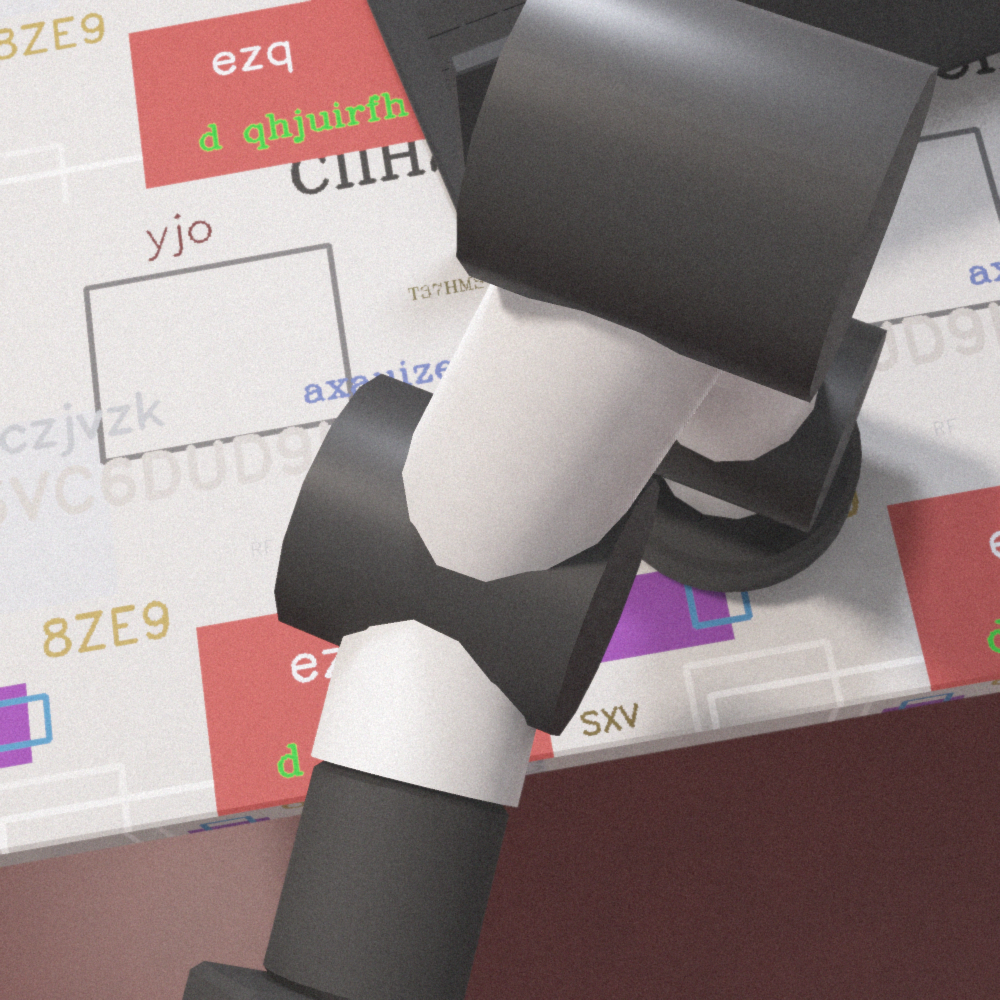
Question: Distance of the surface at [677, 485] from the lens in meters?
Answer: ~0.787 m.

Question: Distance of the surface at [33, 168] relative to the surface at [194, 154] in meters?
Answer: ~0.077 m.

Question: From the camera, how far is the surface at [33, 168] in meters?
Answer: ~0.912 m.

